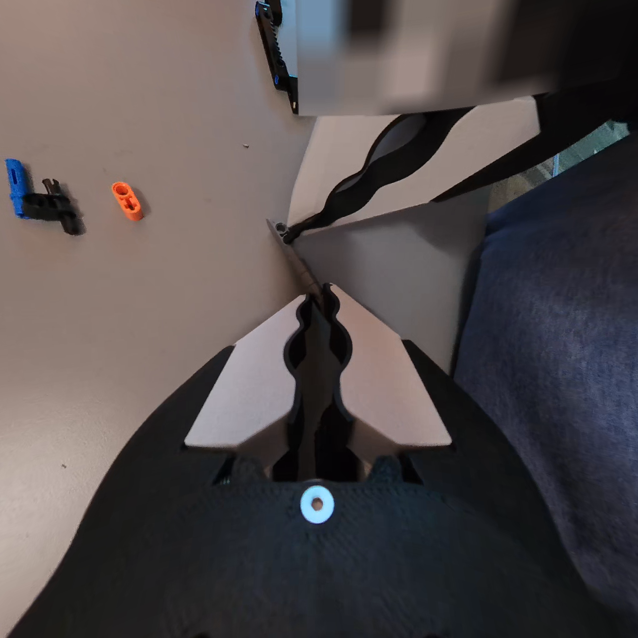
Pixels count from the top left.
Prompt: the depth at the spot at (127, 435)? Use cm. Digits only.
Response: 11.6

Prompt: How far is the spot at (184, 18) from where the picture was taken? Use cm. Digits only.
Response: 15.6

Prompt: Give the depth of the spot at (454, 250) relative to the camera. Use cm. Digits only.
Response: 22.6

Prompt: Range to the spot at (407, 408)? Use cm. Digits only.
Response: 7.2

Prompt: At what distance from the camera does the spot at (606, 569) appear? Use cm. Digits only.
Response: 11.9

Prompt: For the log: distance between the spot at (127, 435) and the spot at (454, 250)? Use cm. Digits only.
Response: 25.1

